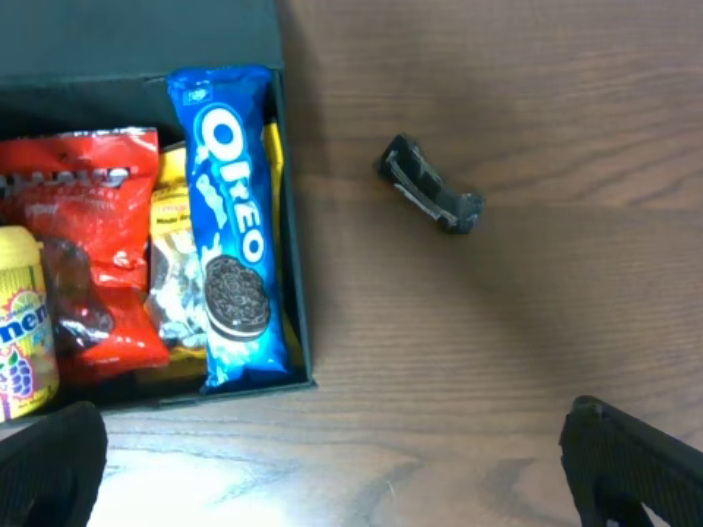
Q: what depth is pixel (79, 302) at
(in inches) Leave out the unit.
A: 10.4
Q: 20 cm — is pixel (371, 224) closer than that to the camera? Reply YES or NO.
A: NO.
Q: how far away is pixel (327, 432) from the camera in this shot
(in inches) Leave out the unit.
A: 12.4
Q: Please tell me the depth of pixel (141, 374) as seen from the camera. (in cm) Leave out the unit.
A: 27.3
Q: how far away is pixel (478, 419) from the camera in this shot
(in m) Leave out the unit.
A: 0.331
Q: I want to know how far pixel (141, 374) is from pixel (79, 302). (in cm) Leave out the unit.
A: 5.4
